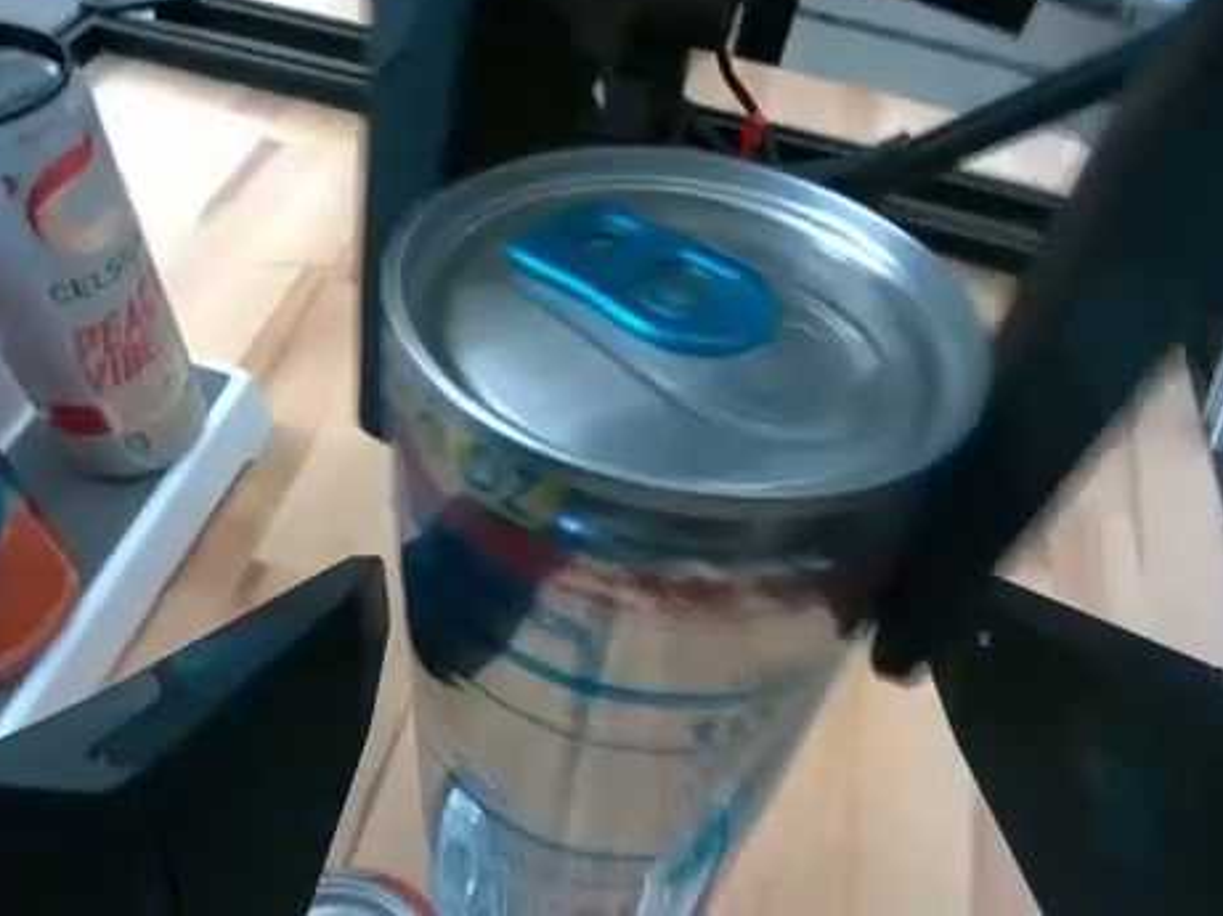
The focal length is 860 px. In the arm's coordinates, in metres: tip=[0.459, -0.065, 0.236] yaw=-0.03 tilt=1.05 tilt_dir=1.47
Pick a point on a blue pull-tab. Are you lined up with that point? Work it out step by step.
Blue pull-tab: pixel (685, 296)
Spot straight below the gripper: (657, 596)
Gap right in the image ≈ -0.007 m, ignoring height (the point only appears right of the landing spot because of the viewpoint)
Gap up in the image ≈ 0.002 m
Image right, in the arm's axes = (cos(yaw), sin(yaw)) = (cos(-0.03), sin(-0.03)) = (1.000, -0.030)
Image up, in the arm's axes = (-sin(yaw), cos(yaw)) = (0.030, 1.000)
Move = gap right * image right + gap up * image up = -0.007 * (1.000, -0.030) + 0.002 * (0.030, 1.000) = (-0.007, 0.002) m
Goal = tip + move = (0.459, -0.065) + (-0.007, 0.002) = (0.452, -0.063) m
Length of the move = sqrt((-0.007)^2 + 0.002^2) = 0.007 m
Lined up (within 0.02 m)? 0.007 < 0.02, so yes
